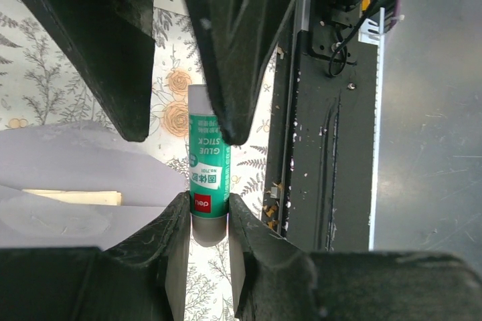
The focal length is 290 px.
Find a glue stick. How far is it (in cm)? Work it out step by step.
Location: (209, 150)
Endpoints: (189, 165), (230, 165)
Size in pixels = 230 - 189 = 41 px
Physical size: about 1.8 cm
Depth = focal length * physical size / size in pixels = 290 * 1.8 / 41 = 12.7 cm
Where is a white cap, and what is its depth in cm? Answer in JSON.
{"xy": [209, 227], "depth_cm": 13.5}
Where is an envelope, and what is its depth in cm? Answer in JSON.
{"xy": [71, 156], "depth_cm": 29.0}
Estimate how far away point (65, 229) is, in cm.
28.4
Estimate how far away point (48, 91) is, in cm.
28.9
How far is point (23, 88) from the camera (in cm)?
28.3
